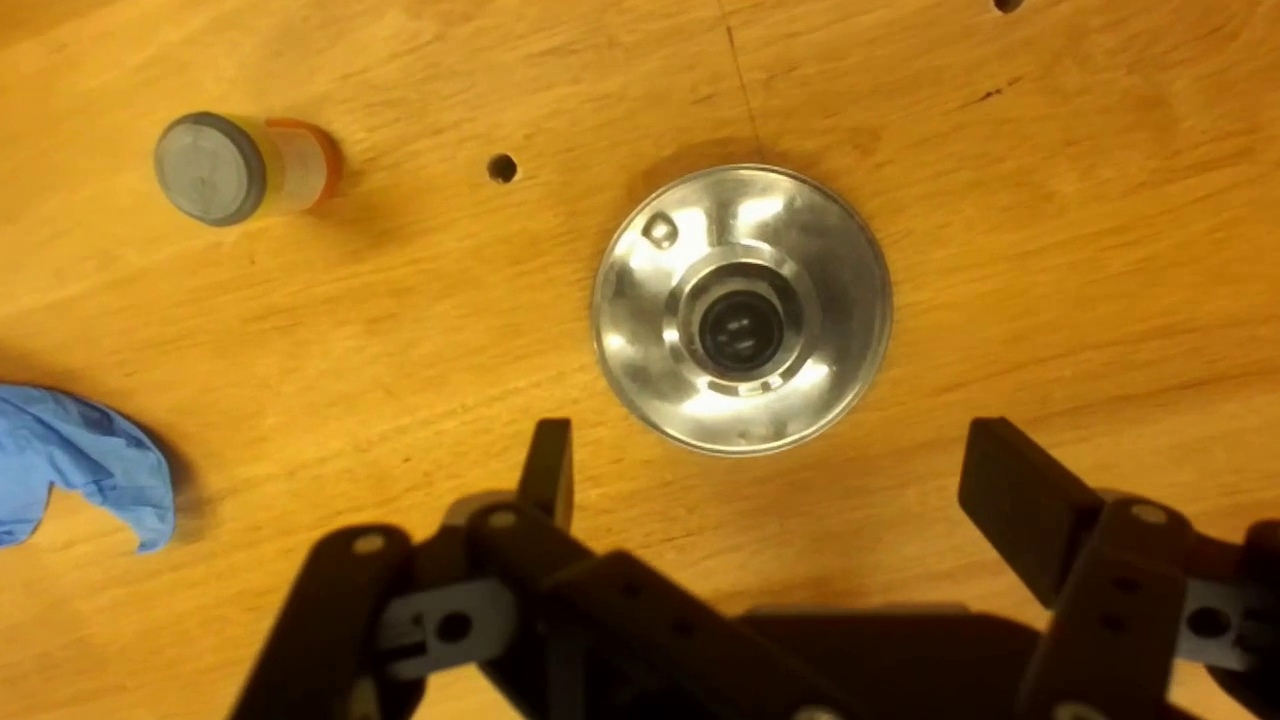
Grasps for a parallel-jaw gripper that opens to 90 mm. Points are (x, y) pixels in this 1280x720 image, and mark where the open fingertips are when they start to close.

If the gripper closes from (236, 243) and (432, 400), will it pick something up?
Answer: No

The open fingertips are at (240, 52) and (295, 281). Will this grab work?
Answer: Yes

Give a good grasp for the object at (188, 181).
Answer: [[256, 80], [282, 256]]

